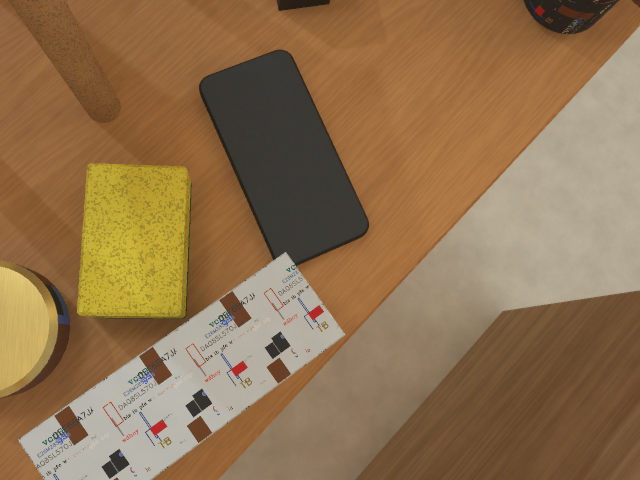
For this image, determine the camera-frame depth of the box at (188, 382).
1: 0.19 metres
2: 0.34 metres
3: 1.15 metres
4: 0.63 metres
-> 2
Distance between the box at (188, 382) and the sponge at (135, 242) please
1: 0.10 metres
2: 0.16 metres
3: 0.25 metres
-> 1
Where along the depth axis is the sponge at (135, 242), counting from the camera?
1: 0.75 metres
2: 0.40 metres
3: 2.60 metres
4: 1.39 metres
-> 2
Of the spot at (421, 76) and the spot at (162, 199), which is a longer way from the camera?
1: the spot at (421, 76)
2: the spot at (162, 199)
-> 1
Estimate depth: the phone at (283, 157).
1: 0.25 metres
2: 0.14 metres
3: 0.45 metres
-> 3
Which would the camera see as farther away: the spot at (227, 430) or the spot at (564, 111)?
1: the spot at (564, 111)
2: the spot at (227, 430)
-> 1
